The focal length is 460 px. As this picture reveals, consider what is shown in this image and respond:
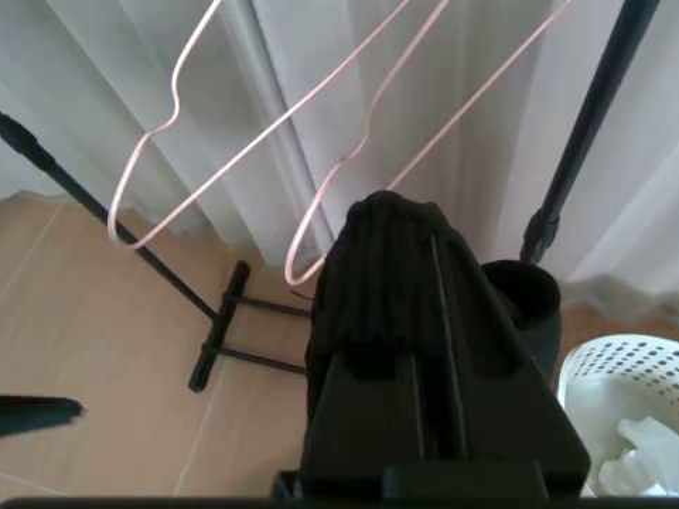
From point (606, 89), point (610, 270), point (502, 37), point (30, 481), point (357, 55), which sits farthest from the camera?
point (30, 481)

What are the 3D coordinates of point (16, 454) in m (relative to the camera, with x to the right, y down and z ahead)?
(-0.872, 0.544, 1.318)

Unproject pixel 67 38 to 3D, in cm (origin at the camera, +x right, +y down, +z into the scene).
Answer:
(-50.8, -40.6, 90.6)

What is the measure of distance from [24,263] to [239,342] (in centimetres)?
84.4

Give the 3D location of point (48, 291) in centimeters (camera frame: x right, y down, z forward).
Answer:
(-94.0, 12.3, 157.6)

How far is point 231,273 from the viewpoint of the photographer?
1504mm

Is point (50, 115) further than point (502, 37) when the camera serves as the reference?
Yes

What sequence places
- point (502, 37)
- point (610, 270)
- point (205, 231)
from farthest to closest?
point (205, 231) > point (610, 270) > point (502, 37)

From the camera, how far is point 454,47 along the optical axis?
66.9cm

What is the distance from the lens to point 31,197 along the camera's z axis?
5.902ft

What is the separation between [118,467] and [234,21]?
116.2cm

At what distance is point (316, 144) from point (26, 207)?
1416 millimetres

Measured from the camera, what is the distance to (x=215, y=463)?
4.043ft

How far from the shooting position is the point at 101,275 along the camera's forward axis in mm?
1580

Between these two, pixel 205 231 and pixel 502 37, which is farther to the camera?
pixel 205 231

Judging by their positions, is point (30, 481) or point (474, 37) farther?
point (30, 481)

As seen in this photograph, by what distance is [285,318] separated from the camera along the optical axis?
55.21 inches

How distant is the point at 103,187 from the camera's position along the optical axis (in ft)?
5.025

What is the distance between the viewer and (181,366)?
1.380 meters

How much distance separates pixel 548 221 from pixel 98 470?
1319 mm

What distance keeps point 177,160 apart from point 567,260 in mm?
950

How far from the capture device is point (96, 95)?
3.385 feet

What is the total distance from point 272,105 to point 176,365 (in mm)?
903
